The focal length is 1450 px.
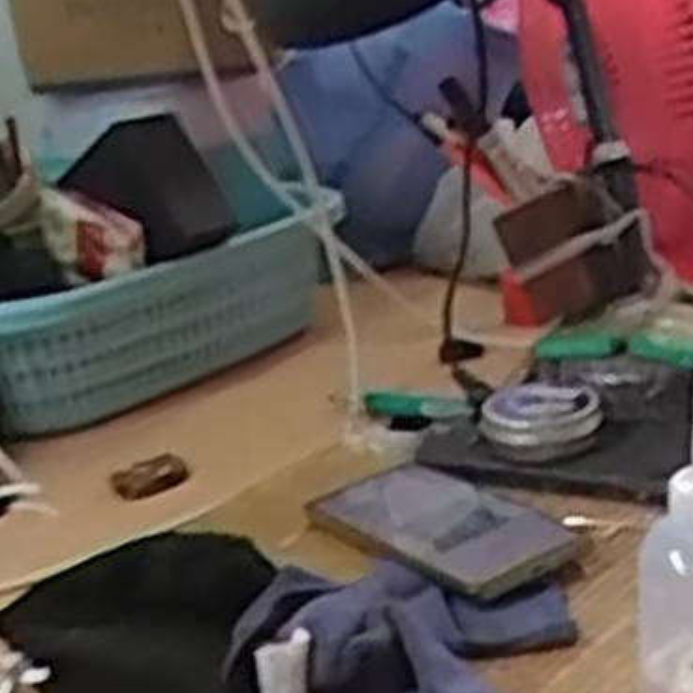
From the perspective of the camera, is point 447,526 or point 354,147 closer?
point 447,526

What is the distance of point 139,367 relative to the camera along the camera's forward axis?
1.040 meters

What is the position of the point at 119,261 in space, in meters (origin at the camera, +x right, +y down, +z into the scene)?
(-0.152, -0.056, 0.996)

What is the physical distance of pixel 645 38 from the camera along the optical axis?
1.065 meters

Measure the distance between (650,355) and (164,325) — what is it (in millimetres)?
355

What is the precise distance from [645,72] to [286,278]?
0.310 m

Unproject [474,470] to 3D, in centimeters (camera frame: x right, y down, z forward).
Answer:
(7.3, 7.1, 82.9)

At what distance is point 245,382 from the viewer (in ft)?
3.514

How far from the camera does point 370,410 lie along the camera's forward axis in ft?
3.171

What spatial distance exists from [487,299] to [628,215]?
13.15 inches

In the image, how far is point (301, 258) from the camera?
1.121 metres

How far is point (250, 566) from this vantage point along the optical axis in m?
0.680

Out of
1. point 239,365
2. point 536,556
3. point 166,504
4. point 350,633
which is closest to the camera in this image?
point 350,633

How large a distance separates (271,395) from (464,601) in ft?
1.208

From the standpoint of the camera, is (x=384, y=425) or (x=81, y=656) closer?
(x=81, y=656)

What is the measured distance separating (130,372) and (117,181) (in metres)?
0.133

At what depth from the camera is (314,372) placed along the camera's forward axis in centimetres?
107.2

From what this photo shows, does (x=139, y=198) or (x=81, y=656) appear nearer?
(x=81, y=656)

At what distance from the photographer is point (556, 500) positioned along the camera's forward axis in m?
0.792

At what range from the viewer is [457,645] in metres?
0.666

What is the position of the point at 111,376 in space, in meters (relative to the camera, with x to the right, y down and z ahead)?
(-0.162, 0.021, 1.027)

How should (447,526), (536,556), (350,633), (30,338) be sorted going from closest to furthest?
(350,633) → (536,556) → (447,526) → (30,338)

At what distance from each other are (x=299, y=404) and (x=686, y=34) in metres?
0.385
